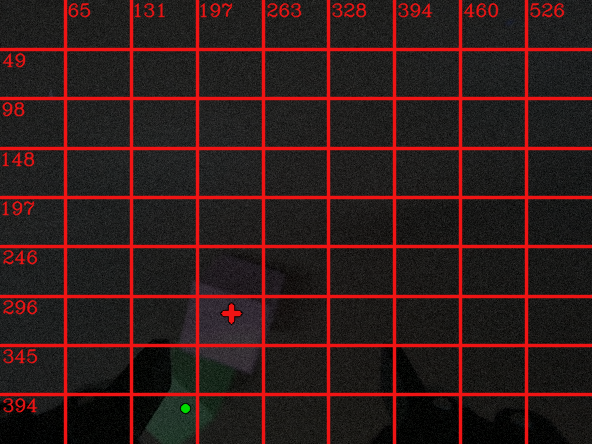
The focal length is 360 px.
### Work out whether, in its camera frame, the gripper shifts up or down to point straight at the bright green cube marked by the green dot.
For the fingers to point right at the bright green cube marked by the green dot, the wrist-cam view says move down.

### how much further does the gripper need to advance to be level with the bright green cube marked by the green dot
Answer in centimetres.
The approach-axis offset between the TCP and the bright green cube marked by the green dot is 12.0 cm.

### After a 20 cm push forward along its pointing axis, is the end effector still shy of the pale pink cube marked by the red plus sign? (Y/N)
N

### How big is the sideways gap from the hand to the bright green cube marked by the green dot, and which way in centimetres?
In the left-right direction, the bright green cube marked by the green dot is displaced from the claw by 8.3 cm to the left.

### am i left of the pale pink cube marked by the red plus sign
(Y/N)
N

